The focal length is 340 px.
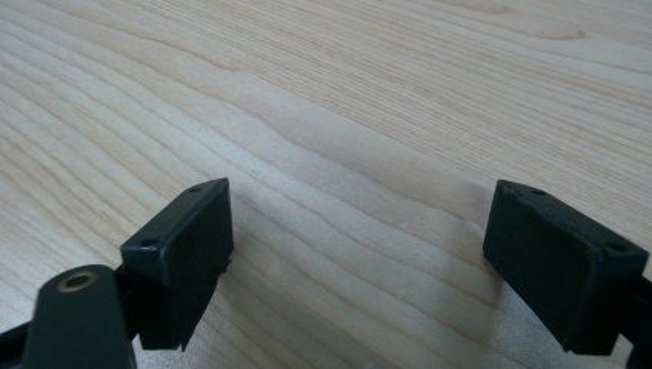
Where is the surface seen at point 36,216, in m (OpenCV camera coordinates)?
(-0.095, 0.011, 0.109)

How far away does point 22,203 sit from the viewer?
111 mm

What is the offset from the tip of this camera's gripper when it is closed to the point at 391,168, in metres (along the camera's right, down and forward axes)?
(0.014, -0.012, 0.004)

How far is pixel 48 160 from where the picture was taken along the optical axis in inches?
4.68

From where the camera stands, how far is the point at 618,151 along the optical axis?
0.119 m

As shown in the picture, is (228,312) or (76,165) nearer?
(228,312)

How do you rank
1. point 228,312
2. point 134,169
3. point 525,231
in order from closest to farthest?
point 525,231, point 228,312, point 134,169

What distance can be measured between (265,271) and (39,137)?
10.1cm

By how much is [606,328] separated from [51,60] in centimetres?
20.4

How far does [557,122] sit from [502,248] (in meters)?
0.071

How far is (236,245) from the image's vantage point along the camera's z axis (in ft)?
0.345

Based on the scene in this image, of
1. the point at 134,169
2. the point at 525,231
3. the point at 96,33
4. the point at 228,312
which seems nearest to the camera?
the point at 525,231

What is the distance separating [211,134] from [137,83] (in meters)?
0.043

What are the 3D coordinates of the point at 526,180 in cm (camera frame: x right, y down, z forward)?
(6.9, -0.1, 11.4)

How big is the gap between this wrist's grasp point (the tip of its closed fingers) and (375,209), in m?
0.008

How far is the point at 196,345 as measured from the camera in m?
0.092

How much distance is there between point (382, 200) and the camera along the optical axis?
11.1 centimetres

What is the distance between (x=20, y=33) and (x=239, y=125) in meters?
0.117

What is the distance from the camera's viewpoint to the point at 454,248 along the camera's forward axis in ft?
0.340

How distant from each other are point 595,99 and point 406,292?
110 millimetres

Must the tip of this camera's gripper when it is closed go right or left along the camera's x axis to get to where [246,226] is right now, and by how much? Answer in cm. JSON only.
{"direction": "left", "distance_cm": 3.4}

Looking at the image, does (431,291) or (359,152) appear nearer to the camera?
(431,291)

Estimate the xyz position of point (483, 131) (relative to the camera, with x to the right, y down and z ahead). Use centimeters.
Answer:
(5.9, -2.0, 12.4)

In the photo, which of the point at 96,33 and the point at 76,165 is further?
the point at 96,33

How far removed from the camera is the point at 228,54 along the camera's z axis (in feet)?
0.469

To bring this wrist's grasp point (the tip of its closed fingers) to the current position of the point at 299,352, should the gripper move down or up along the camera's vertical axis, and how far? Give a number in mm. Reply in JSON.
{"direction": "down", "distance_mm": 40}

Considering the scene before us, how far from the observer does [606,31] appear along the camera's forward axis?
147 mm
